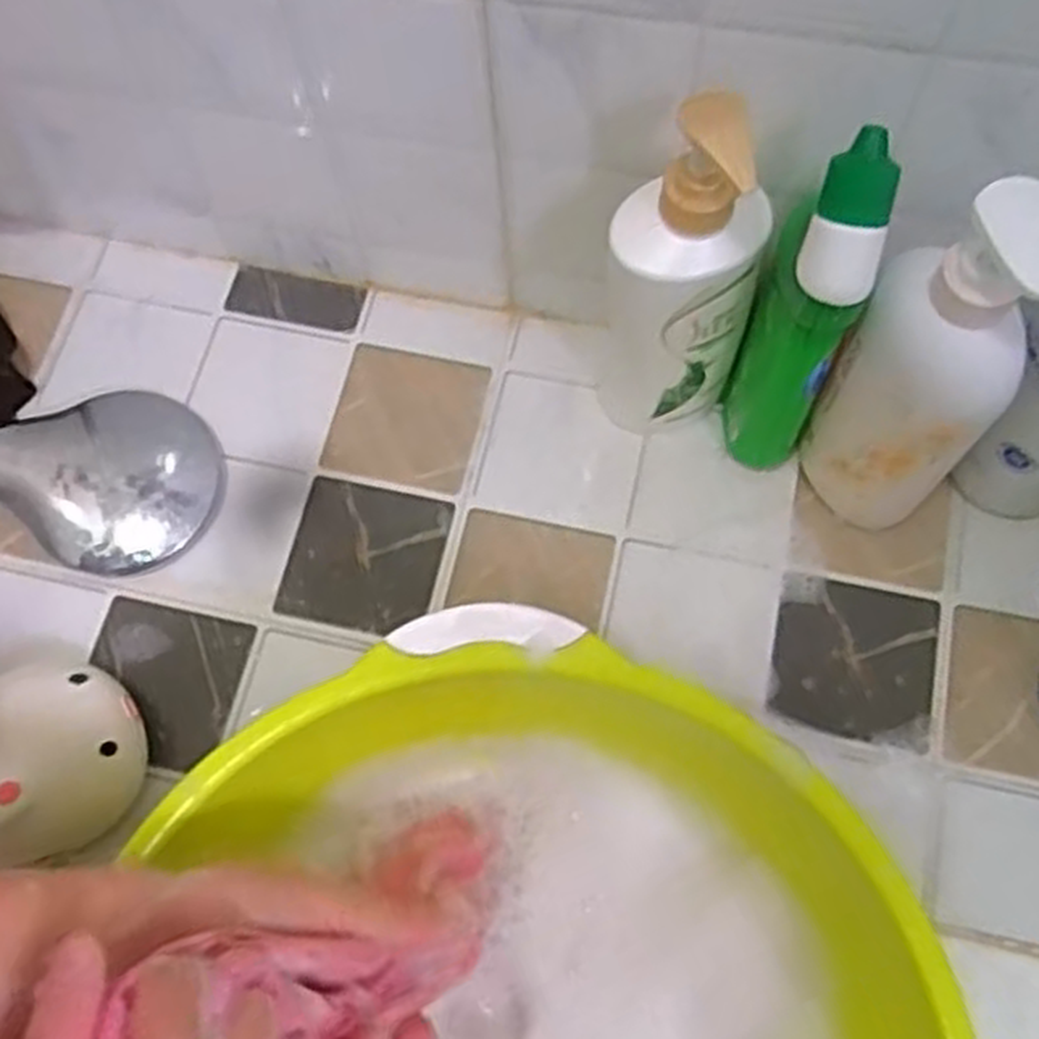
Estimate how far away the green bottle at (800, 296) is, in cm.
52.2
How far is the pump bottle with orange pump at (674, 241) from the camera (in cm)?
53.9
